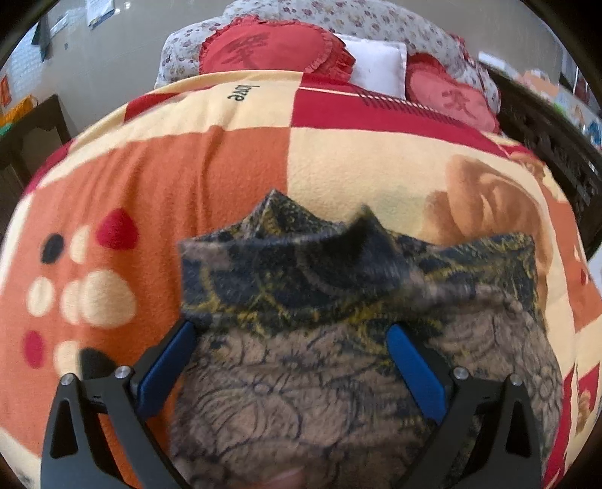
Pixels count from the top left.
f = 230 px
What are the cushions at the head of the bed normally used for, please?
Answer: Resting the head or decorating the bed
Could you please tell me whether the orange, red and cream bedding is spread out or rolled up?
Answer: It is spread out over the bed.
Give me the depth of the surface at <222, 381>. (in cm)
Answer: 8.0 cm
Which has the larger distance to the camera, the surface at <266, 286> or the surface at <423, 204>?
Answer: the surface at <423, 204>
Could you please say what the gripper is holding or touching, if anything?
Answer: A dark patterned piece of fabric
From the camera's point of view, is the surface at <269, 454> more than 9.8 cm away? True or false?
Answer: false
